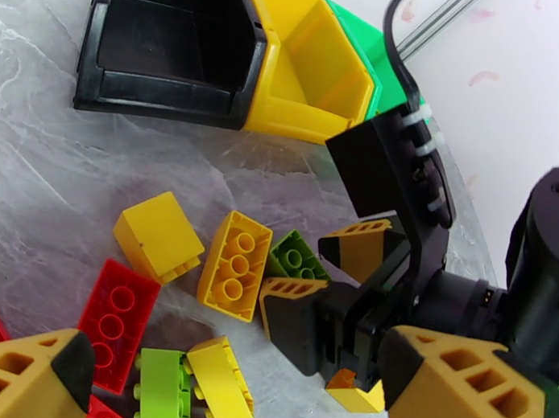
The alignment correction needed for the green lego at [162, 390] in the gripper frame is 39 millimetres to the left and 63 millimetres down.
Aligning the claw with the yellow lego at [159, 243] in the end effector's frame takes 43 millimetres to the left and 20 millimetres down.
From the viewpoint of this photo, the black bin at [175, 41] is 287 millimetres away.
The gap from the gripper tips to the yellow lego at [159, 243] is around 93 millimetres.
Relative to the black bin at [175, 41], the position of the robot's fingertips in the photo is lower.
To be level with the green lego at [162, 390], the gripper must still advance 17 millimetres.
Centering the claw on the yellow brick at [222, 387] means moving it 11 millimetres to the left and 75 millimetres down.
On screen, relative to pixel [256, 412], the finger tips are higher.
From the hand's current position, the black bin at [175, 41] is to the left.
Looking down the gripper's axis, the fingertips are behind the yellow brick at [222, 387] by 28 millimetres.
